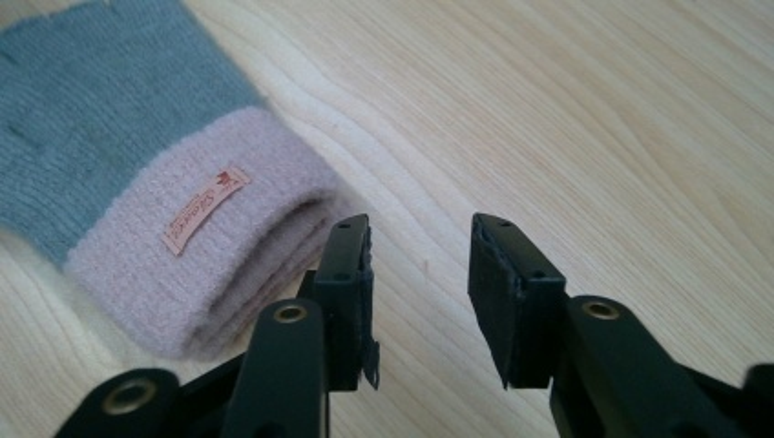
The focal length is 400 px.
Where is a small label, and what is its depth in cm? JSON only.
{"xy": [207, 208], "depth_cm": 12.2}
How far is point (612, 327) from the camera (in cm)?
6.4
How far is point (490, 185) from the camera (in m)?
0.182
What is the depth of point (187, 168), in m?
0.131
